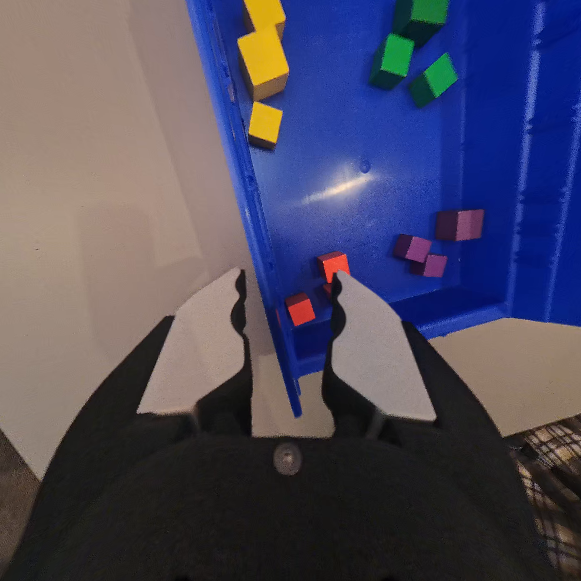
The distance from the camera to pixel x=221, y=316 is four inches.
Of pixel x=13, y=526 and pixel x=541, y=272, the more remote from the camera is pixel x=13, y=526.
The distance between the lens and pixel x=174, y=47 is six inches.
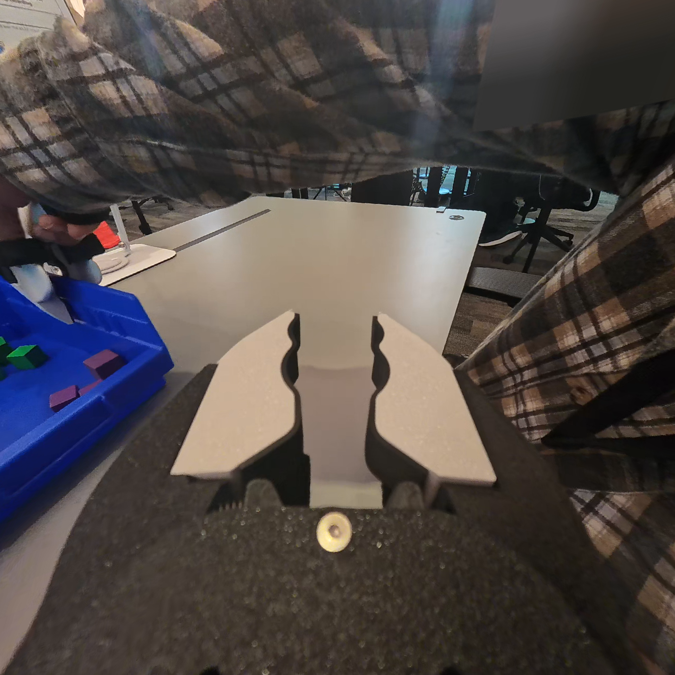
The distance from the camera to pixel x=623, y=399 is five inches.
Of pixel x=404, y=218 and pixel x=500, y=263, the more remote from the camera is pixel x=500, y=263.
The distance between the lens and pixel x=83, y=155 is seven inches.
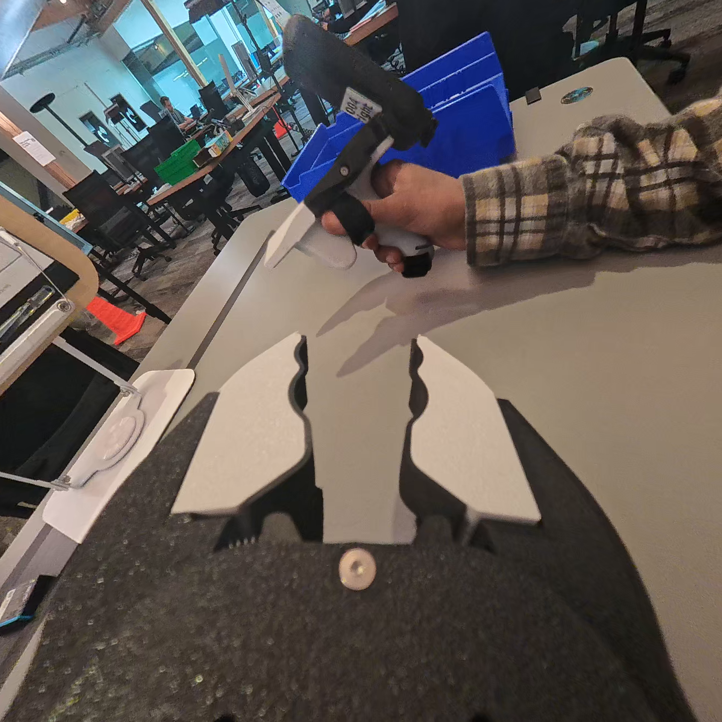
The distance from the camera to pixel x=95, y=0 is one hundred ninety-three inches.
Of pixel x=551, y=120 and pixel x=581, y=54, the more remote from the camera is pixel x=581, y=54.
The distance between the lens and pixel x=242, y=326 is eighteen inches.
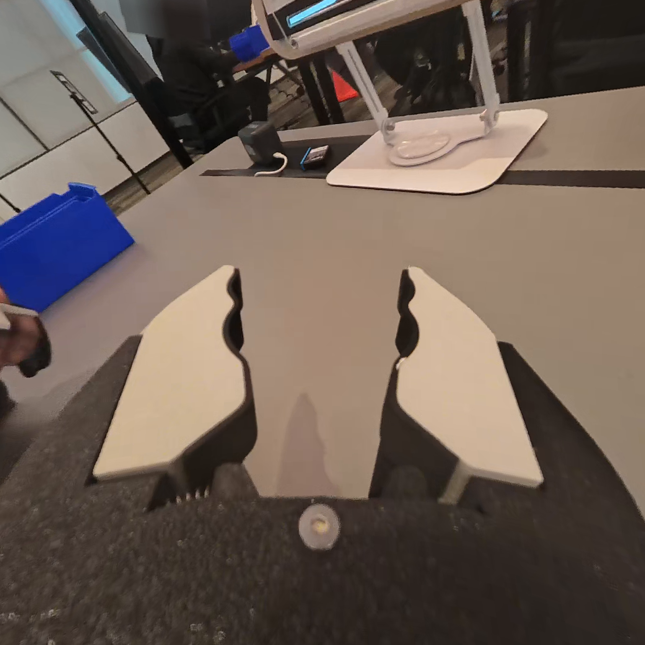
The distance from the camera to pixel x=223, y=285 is four inches.
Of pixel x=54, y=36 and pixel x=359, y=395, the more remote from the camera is pixel x=54, y=36.
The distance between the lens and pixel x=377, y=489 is seven inches.
